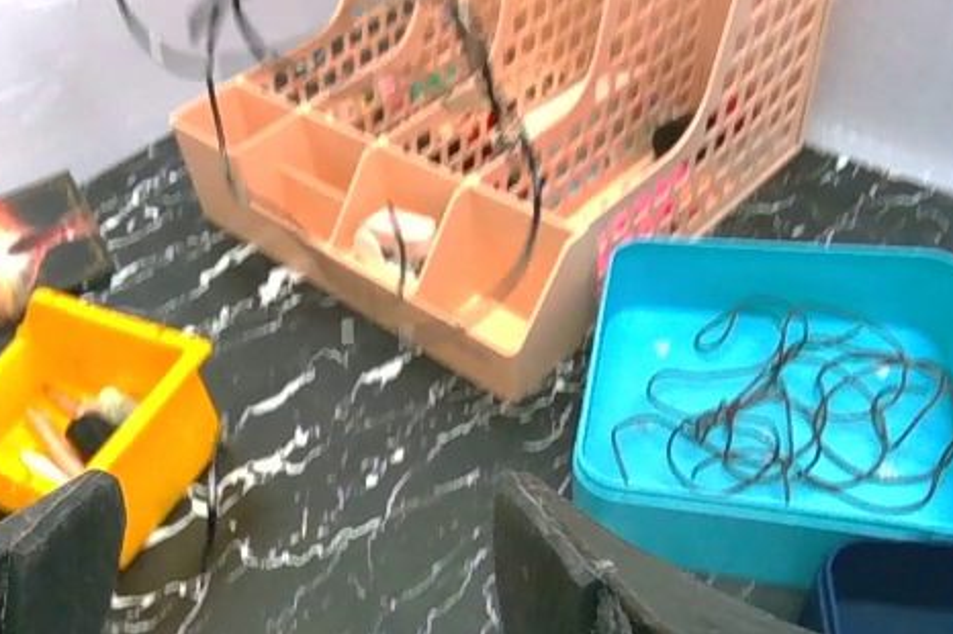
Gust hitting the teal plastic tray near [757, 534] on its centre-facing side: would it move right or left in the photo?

right

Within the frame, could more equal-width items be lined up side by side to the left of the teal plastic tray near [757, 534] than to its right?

yes

